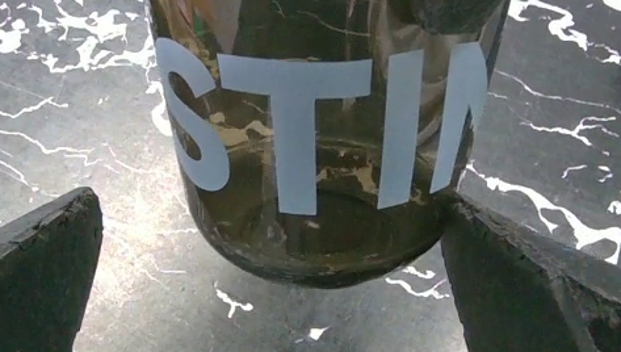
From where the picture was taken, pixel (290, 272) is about twelve centimetres away.
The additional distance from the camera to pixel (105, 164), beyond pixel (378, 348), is four centimetres.
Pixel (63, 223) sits twelve centimetres from the camera.
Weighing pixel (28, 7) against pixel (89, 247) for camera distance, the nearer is pixel (89, 247).
